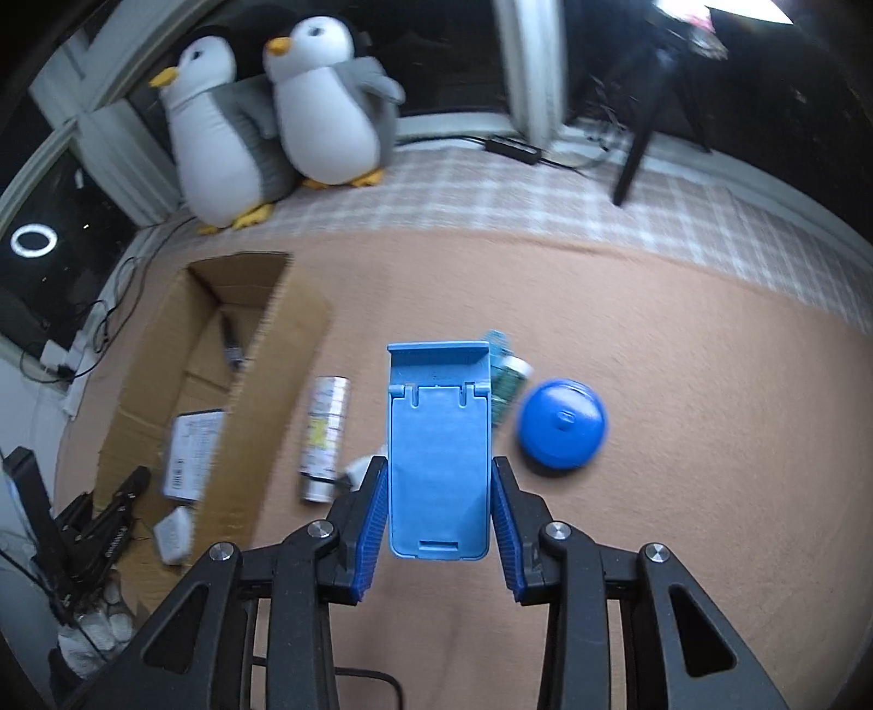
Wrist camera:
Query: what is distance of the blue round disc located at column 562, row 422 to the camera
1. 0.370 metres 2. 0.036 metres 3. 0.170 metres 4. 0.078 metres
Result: 3. 0.170 metres
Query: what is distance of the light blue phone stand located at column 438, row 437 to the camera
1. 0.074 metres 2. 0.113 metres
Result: 2. 0.113 metres
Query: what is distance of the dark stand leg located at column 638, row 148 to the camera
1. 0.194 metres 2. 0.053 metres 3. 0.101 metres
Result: 1. 0.194 metres
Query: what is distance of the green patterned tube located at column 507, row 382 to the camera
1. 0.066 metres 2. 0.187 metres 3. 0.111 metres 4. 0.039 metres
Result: 2. 0.187 metres
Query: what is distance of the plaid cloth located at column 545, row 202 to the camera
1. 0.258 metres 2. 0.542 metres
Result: 1. 0.258 metres
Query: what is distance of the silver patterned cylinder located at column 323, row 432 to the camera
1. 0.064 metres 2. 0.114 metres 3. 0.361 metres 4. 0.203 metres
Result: 4. 0.203 metres
